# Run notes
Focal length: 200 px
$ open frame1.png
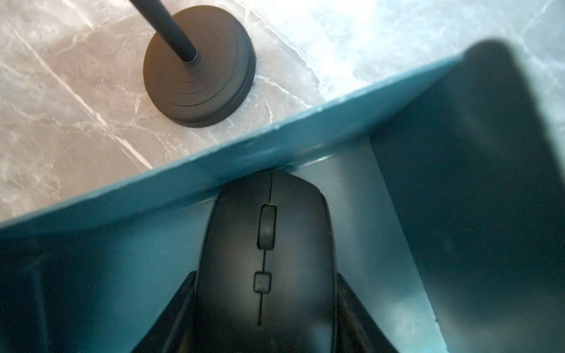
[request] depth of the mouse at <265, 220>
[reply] approximately 8.1 cm
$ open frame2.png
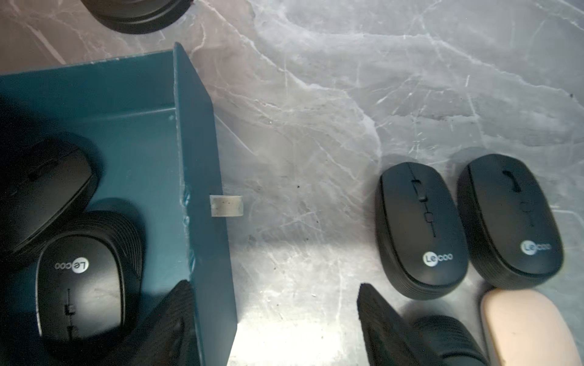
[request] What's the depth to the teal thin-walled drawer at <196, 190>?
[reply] approximately 11.9 cm
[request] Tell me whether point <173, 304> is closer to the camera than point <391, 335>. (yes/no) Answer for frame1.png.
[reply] yes
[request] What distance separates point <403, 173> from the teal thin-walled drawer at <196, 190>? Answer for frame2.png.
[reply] approximately 15.4 cm
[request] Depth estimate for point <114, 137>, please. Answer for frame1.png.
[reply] approximately 21.4 cm
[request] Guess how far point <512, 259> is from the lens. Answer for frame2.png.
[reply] approximately 14.6 cm
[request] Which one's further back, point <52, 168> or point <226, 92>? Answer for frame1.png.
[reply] point <52, 168>
